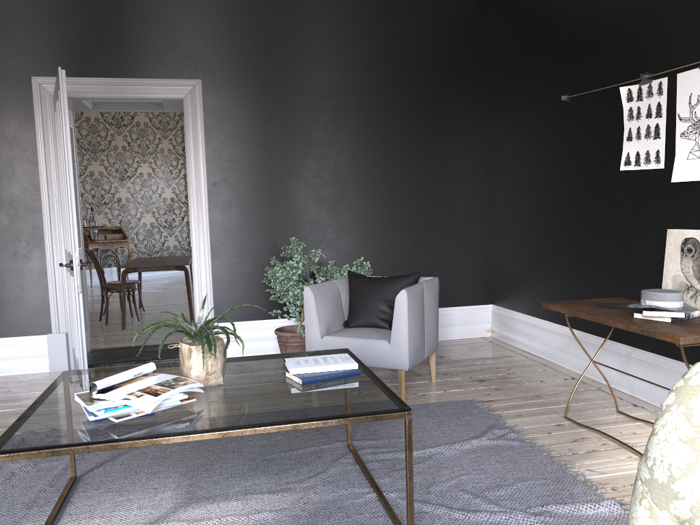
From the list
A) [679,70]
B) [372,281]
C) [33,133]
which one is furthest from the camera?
[33,133]

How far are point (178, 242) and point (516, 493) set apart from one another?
40.7 ft

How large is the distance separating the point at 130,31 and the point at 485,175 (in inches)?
139

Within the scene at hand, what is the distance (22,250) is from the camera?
522 centimetres

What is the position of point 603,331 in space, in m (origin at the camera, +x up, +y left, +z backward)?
(-0.42, -1.87, -4.46)

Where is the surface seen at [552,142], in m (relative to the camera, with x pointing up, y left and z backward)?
(1.09, -1.67, -5.01)

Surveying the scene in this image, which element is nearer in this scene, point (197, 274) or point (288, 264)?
point (288, 264)

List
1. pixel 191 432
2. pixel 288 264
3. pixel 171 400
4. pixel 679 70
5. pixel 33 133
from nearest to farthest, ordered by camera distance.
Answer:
pixel 191 432
pixel 171 400
pixel 679 70
pixel 288 264
pixel 33 133

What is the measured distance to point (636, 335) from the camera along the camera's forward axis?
13.5ft

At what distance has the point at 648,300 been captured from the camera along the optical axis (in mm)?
3052

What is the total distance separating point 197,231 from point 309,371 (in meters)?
3.18

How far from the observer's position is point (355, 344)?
4128mm

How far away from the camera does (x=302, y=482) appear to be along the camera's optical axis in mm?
2927

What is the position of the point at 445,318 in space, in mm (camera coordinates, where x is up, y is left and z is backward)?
(-447, -962, -6116)

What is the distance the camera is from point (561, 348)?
4994mm

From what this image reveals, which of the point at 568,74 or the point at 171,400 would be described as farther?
the point at 568,74

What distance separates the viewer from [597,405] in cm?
396

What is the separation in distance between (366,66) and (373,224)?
1.49 meters

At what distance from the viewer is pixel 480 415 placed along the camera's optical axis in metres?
3.83

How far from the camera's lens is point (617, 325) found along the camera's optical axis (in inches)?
120

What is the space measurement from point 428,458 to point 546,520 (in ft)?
2.60

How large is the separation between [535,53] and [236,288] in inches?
132
